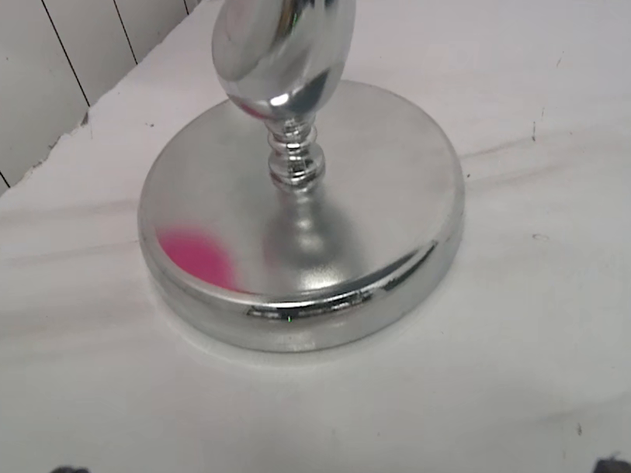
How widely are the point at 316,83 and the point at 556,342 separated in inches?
4.83

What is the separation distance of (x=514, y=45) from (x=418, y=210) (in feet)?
0.552

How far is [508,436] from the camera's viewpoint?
0.174m

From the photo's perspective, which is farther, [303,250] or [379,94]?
[379,94]

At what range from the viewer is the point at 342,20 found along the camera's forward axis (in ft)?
0.556

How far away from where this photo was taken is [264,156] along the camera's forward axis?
24.9 cm

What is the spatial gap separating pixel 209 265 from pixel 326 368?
5.7cm

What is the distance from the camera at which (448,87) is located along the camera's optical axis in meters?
0.295

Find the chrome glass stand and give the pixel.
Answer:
(304,238)

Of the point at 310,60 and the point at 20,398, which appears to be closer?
the point at 310,60

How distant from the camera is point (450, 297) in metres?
0.208

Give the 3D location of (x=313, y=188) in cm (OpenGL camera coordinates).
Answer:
(0.0, 2.1, -23.2)

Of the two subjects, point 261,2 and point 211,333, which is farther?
point 211,333

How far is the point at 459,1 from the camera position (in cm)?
36.9

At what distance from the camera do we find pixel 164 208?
22.6 cm

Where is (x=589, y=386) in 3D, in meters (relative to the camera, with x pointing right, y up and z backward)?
(0.093, -0.047, -0.182)

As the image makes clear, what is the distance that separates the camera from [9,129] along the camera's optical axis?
33.2cm

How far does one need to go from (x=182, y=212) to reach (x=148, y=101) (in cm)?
12.5
